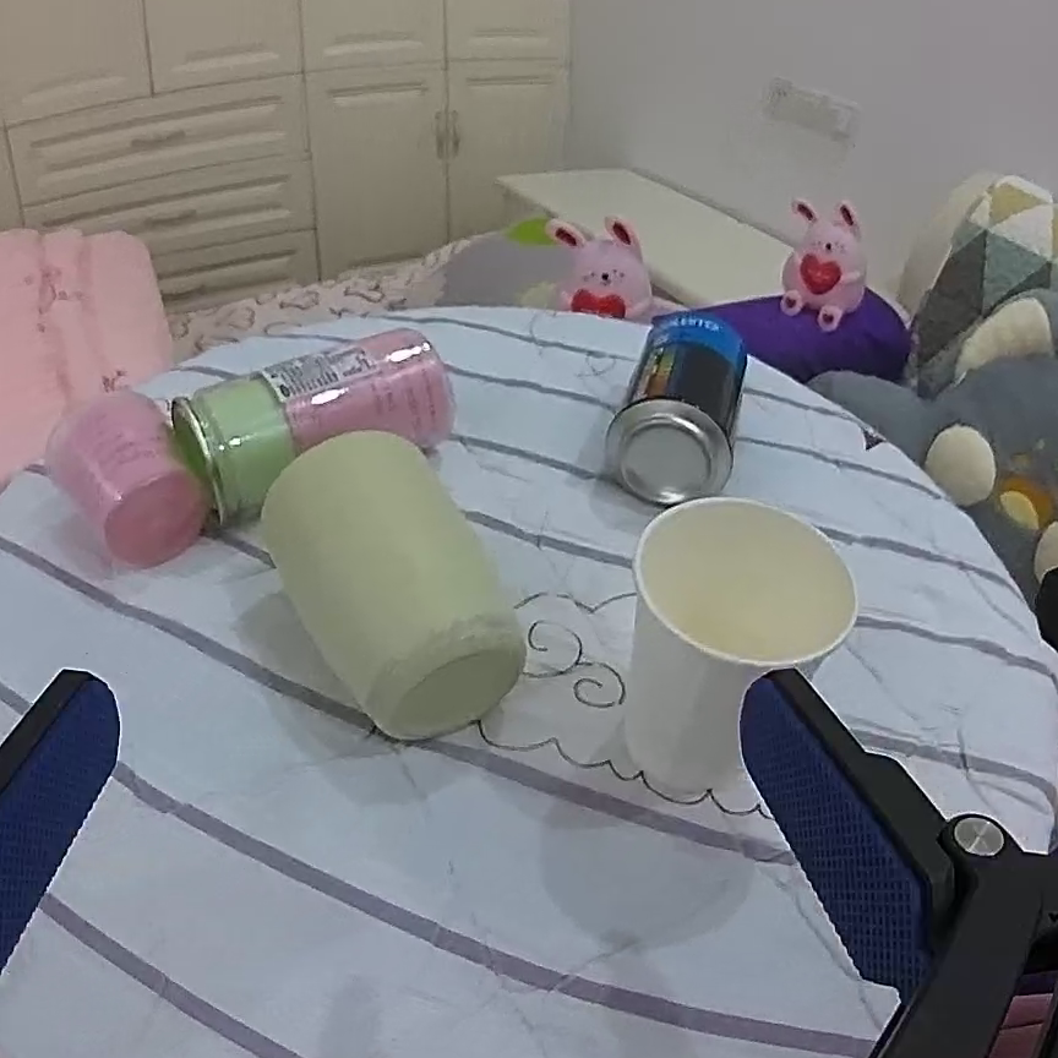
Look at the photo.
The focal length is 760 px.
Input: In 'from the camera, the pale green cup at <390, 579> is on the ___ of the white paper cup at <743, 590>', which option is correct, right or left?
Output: left
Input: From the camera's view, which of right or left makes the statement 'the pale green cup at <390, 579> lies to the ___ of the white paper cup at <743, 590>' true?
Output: left
